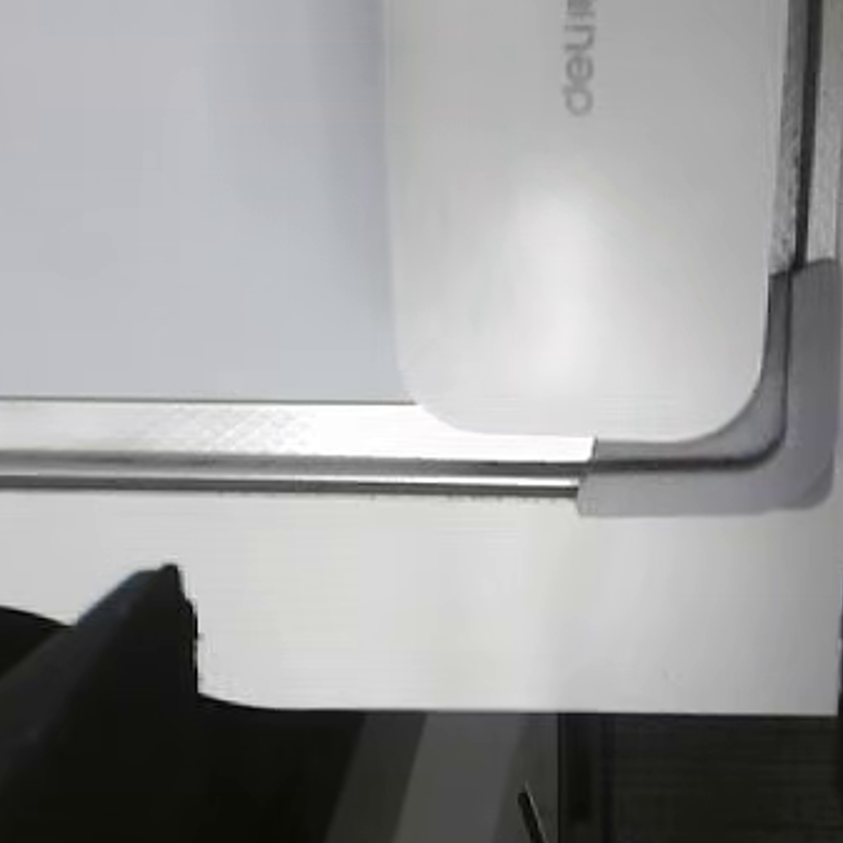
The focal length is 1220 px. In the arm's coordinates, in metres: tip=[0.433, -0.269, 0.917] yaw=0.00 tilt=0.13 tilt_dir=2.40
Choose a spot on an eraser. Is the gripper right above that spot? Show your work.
Eraser: at (571, 108)
Going straight down, the gripper lands at: (554, 340)
Gap right in the picture ≈ 0.002 m
Gap up in the picture ≈ 0.039 m
Picture right, in the arm's axes = (cos(yaw), sin(yaw)) = (cos(0.00), sin(0.00)) = (1.000, 0.000)
Picture up, in the arm's axes = (-sin(yaw), cos(yaw)) = (0.000, 1.000)
Move = gap right × picture right + gap up × picture up = 0.002 × (1.000, 0.000) + 0.039 × (0.000, 1.000) = (0.002, 0.039) m
Target = tip + move = (0.433, -0.269) + (0.002, 0.039) = (0.435, -0.230) m
Distance to move = √(0.002² + 0.039²) = 0.039 m
Lined up (within 0.02 m)? 0.039 ≥ 0.02, so no
